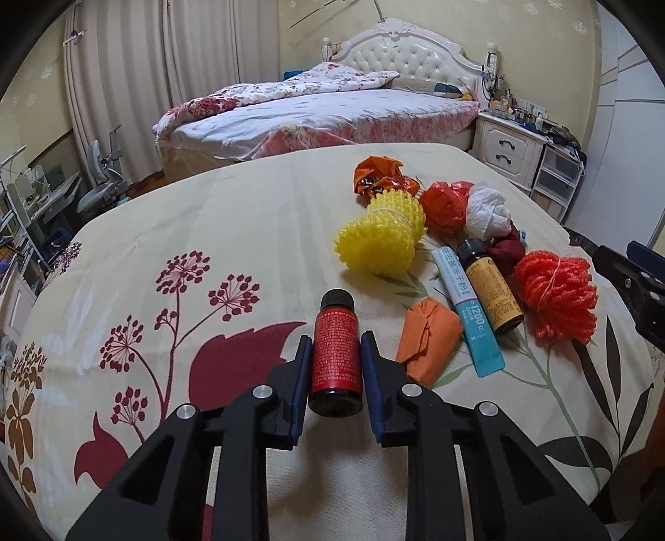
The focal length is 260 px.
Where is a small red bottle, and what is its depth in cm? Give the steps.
Position in the image: (336, 354)
Edge pixels: (312, 353), (359, 353)
Size in the image = 359 − 312 = 47 px
Actual size ≈ 2.1 cm
Distance = focal length × actual size ÷ size in the image = 260 × 2.1 ÷ 47 = 11.6 cm
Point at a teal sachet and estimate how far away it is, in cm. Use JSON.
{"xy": [468, 310], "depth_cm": 14.8}
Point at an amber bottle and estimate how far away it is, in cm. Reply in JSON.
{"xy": [491, 291], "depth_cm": 14.5}
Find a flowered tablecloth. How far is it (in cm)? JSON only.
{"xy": [166, 233], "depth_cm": 24.3}
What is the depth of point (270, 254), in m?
0.207
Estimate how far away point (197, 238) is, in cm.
23.0
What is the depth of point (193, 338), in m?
0.152
